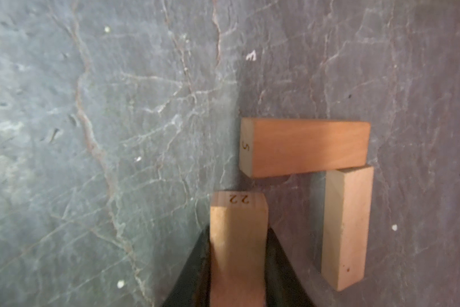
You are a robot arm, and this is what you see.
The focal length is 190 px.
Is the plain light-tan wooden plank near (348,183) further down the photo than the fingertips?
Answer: no
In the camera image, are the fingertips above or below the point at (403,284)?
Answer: above
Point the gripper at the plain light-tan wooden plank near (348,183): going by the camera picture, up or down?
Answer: up
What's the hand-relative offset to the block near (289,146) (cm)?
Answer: 2.6 centimeters right; 4.0 centimeters up; 1.8 centimeters forward
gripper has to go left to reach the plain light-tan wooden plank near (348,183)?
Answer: no
